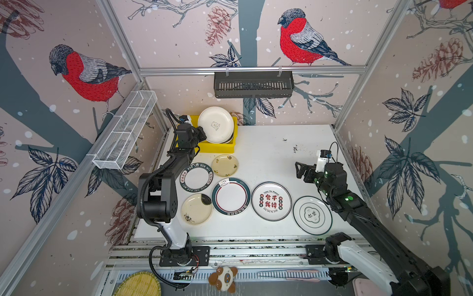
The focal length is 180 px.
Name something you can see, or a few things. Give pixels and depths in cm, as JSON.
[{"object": "white wire mesh basket", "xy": [128, 124], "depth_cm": 82.7}, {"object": "black hanging basket", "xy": [254, 84], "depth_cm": 108.6}]
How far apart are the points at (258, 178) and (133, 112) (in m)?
0.725
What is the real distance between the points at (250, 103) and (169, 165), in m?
0.736
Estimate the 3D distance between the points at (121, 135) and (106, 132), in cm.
6.1
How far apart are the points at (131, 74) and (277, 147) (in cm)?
91.3
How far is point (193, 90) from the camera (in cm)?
108.4
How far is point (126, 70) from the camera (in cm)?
89.6
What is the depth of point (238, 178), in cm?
98.0
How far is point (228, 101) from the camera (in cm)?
114.6
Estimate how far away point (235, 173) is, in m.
1.005
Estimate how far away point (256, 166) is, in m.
1.047
